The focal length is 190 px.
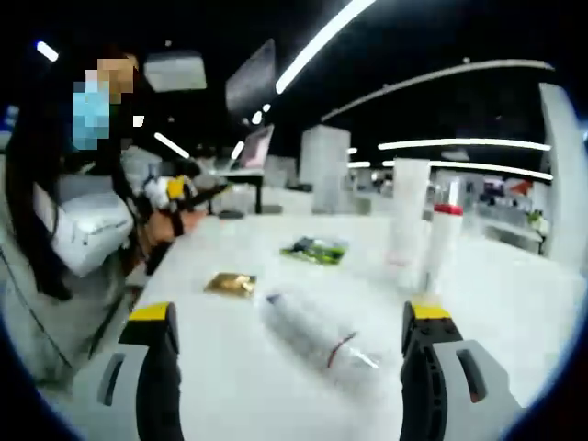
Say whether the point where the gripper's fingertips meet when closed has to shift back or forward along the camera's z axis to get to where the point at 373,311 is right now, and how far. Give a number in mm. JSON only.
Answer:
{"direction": "forward", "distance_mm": 71}

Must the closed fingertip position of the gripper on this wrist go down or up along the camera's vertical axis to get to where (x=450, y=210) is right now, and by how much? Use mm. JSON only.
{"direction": "up", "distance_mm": 66}

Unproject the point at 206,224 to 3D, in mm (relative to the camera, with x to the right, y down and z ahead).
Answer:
(-270, 15, 580)

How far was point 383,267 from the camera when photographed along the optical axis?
325mm

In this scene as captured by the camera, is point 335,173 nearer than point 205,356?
No

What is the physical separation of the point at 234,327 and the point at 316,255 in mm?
234

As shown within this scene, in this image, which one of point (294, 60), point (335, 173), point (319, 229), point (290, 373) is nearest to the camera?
point (290, 373)

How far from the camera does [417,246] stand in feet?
0.784

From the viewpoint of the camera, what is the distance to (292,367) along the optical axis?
124 millimetres

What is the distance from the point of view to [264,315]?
0.629ft

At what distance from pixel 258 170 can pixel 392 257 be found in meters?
0.803

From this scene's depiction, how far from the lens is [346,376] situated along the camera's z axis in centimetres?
11.2

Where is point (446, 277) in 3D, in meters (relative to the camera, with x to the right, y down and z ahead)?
(0.202, 0.075, 0.187)

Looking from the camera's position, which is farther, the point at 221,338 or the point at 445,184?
the point at 445,184

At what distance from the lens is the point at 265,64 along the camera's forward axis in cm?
74.9

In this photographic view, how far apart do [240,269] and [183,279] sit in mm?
94

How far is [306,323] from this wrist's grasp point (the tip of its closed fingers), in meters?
0.038

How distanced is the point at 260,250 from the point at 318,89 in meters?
4.041

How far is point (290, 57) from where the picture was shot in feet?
7.264

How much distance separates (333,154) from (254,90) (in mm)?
4170

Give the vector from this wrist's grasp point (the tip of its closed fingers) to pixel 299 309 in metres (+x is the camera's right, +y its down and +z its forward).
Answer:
(-0.004, 0.026, 0.036)

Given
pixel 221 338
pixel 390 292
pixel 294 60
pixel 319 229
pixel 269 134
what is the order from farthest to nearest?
pixel 294 60 > pixel 269 134 > pixel 319 229 > pixel 390 292 > pixel 221 338

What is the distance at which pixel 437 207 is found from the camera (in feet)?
0.646

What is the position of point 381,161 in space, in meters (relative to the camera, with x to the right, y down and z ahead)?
(2.558, -1.656, 4.930)

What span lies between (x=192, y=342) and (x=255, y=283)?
0.436ft

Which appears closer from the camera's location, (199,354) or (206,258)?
(199,354)

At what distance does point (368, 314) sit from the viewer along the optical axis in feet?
0.635
